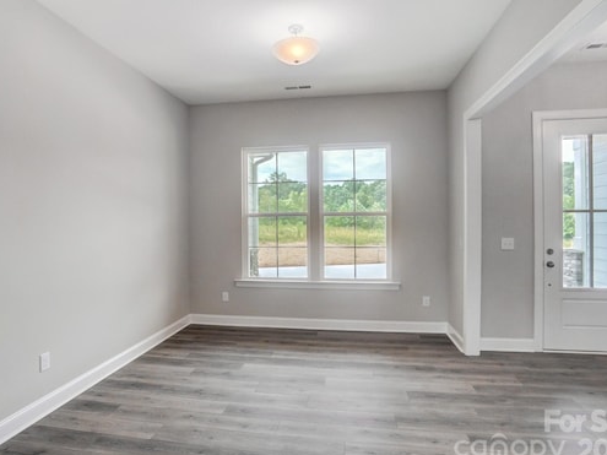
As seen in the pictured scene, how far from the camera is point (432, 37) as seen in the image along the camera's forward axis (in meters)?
3.01

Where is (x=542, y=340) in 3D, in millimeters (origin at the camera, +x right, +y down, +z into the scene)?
(2349, 1114, 3726)

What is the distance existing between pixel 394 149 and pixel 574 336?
2618 millimetres

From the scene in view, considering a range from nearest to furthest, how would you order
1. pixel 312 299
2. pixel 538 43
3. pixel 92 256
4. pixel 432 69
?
pixel 538 43 → pixel 92 256 → pixel 432 69 → pixel 312 299

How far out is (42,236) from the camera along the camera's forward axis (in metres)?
2.34

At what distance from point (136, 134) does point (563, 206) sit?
429 cm

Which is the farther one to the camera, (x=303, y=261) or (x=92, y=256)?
(x=303, y=261)

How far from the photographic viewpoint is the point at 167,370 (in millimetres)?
3134

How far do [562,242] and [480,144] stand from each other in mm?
1275

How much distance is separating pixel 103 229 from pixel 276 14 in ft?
7.38

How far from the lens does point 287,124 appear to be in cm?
443

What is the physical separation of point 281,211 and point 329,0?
2.57 m

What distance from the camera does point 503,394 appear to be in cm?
281

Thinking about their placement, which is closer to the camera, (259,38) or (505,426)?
(505,426)

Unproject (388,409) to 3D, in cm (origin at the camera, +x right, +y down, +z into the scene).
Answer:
(58, 126, 256)

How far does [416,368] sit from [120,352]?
270cm

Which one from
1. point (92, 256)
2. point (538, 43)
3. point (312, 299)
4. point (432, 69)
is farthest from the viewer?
point (312, 299)

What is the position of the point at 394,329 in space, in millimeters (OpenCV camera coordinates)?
(1060, 1206, 4339)

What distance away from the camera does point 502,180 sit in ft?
12.2

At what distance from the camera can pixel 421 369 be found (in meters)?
3.25

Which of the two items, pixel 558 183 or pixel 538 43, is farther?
pixel 558 183

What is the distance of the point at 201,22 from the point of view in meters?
2.63

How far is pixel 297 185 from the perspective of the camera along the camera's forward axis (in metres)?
4.54
